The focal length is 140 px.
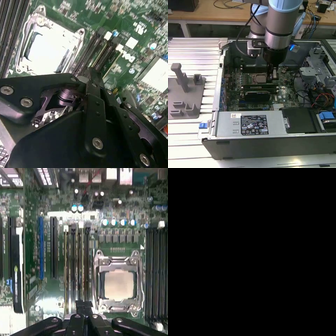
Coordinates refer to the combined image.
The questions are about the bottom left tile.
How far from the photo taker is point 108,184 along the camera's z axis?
0.197 m

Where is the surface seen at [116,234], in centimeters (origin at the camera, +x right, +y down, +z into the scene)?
(4.9, -2.7, 21.3)

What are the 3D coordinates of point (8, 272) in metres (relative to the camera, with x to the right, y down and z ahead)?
(-0.111, 0.030, 0.196)

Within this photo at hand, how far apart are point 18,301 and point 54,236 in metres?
0.102

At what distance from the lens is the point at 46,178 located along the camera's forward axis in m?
0.174

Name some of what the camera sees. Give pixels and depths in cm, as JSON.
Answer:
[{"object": "CPU socket", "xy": [119, 284], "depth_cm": 20.7}]

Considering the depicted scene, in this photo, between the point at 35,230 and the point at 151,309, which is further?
the point at 151,309

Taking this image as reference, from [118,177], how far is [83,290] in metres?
0.165

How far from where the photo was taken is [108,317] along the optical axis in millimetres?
214

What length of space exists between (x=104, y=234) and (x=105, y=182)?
2.80 inches

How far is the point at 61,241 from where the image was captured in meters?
0.205

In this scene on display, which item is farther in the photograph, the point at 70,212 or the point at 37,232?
the point at 70,212

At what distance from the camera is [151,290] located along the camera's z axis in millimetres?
219

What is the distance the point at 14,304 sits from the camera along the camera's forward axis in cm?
13.5

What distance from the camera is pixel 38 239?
185 millimetres

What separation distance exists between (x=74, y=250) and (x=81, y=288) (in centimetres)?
5.8

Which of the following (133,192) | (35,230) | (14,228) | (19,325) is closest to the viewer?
(14,228)

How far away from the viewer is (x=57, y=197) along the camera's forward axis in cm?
20.5
